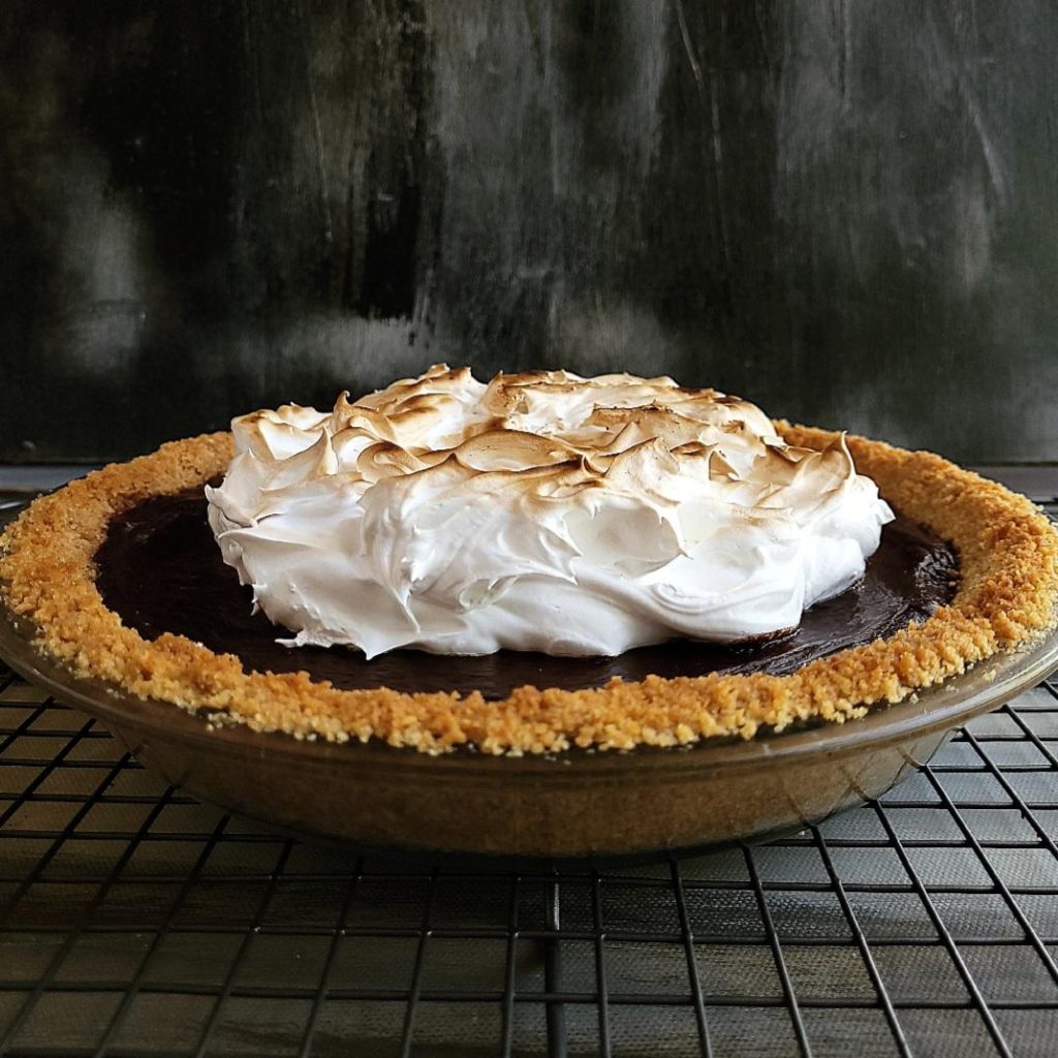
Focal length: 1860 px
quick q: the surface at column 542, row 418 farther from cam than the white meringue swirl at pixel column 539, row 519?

yes

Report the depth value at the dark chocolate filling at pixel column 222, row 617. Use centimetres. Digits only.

41.9

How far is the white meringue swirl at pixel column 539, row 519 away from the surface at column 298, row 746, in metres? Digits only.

0.074

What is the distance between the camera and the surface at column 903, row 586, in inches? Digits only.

17.8

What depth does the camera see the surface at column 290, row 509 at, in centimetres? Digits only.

41.7

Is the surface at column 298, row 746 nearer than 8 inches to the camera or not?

no

